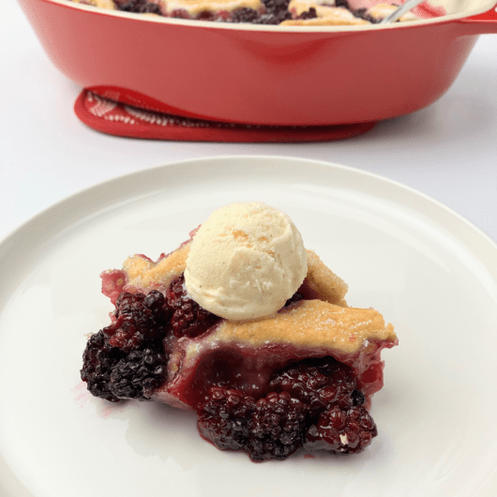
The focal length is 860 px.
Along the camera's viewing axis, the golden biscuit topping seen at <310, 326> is 32.8 cm out.
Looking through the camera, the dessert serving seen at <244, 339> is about 32.9 cm away.
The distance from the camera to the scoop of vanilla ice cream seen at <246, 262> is 32.5 cm.
